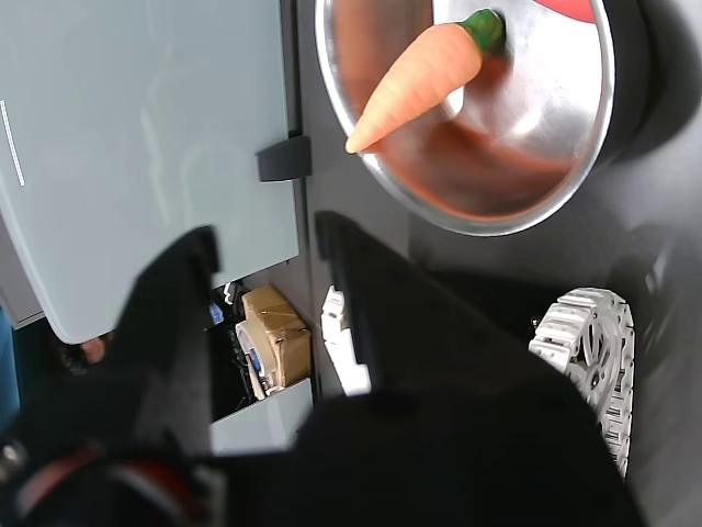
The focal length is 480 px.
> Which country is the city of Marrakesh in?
Morocco
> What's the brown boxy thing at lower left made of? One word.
Cardboard
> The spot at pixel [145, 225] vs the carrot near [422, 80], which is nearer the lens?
The carrot near [422, 80], it seems.
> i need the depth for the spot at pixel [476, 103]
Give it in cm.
About 32.4 cm from the camera.
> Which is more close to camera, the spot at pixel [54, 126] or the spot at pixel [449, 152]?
The spot at pixel [449, 152] is nearer.
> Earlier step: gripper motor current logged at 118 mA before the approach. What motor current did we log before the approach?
118 mA
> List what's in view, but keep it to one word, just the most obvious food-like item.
Carrot
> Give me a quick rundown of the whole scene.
A shiny metal bowl or pan sits on a grey surface with an orange toy-like carrot resting in it, and a white tracked wheel-like part is nearby. Dark gripper fingers fill the lower part of the view. Off to the left there's a large pale panel, with a brown cardboard box further down.
